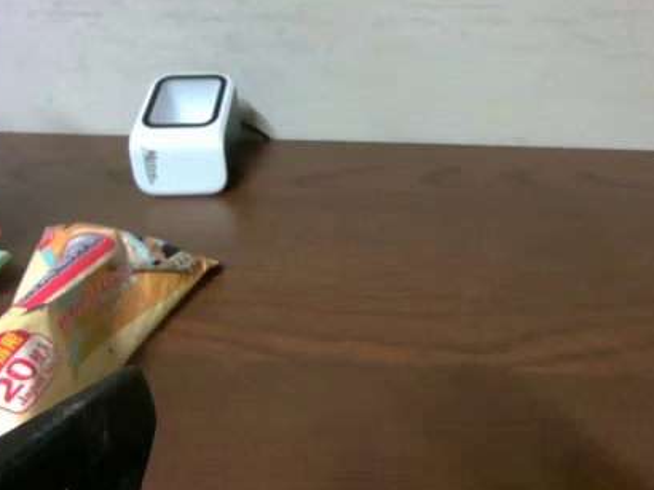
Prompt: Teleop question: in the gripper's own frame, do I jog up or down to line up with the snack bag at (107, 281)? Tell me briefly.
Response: Shift down.

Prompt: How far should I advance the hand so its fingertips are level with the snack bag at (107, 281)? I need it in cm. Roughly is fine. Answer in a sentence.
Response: The snack bag at (107, 281) lies ahead of the gripper tips, along the gripper axis, by 19 centimeters.

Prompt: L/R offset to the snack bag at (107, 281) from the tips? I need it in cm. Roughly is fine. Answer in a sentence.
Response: With respect to the gripper tips, the lateral displacement of the snack bag at (107, 281) is 18 centimeters left.

